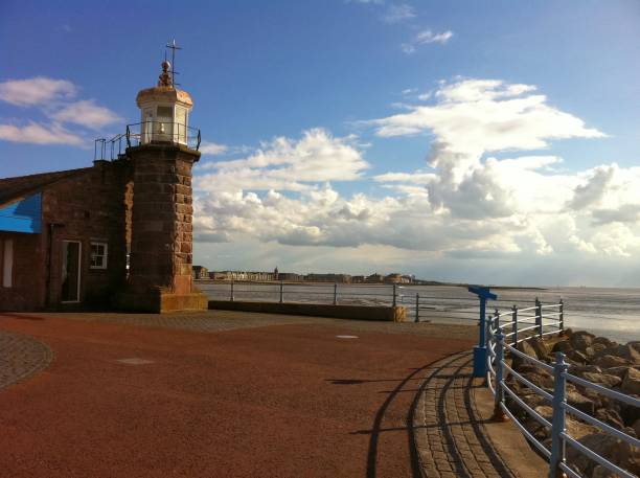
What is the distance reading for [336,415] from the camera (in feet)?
19.5

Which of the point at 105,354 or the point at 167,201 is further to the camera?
the point at 167,201

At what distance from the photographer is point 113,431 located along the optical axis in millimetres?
5152

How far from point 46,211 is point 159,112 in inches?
186

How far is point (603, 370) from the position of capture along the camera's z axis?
35.6 ft

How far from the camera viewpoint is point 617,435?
3.31 m

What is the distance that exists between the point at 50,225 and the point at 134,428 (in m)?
13.6

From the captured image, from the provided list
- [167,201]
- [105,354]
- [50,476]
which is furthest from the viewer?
[167,201]

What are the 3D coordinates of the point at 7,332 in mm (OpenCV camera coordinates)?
(-6492, 1936, 11852)

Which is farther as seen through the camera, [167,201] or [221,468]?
[167,201]

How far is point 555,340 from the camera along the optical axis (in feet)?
49.6

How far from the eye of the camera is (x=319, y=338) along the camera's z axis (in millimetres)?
12500

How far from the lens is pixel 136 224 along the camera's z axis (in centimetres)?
1844

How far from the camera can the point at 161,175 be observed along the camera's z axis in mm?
18297

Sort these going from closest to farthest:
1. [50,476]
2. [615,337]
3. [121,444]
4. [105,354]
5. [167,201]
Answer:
[50,476]
[121,444]
[105,354]
[167,201]
[615,337]

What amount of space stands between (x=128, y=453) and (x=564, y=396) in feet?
11.1

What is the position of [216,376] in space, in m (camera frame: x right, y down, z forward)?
(-1.42, 1.89, 7.85)

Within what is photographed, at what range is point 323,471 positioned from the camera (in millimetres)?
4379

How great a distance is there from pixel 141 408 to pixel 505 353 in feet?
27.2

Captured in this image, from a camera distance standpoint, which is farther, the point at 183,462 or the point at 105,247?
the point at 105,247

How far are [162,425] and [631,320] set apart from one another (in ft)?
111

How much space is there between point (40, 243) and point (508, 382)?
1392 centimetres

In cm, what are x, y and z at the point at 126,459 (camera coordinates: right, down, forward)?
(-152, 173, 446)
